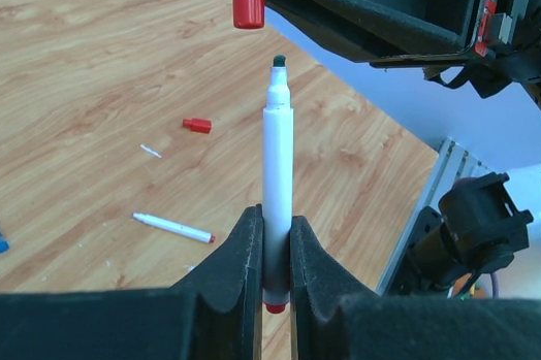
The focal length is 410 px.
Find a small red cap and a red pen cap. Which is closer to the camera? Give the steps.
Small red cap: at (197, 126), depth ≈ 48.9 cm
Red pen cap: at (247, 2), depth ≈ 11.0 cm
Comparison: 11.0 < 48.9
Answer: red pen cap
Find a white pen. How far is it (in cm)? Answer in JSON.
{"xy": [277, 157], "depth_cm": 11.8}
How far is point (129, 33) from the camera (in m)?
0.56
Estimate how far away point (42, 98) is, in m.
0.43
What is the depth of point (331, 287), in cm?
8.1
